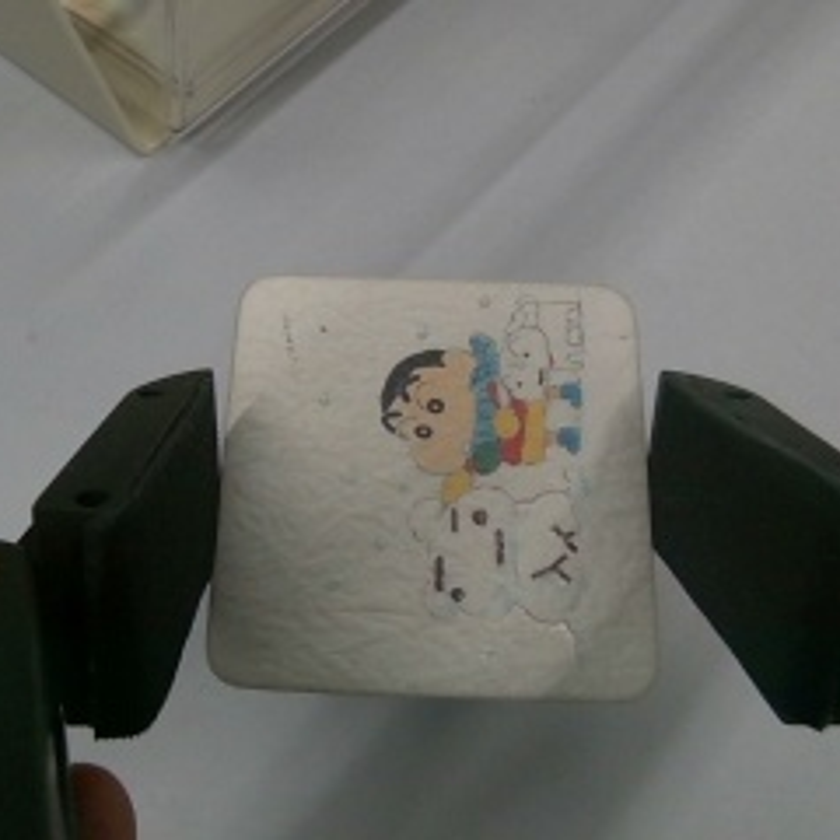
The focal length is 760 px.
1. Width of the card please. (in cm)
Close to 5.1 cm.
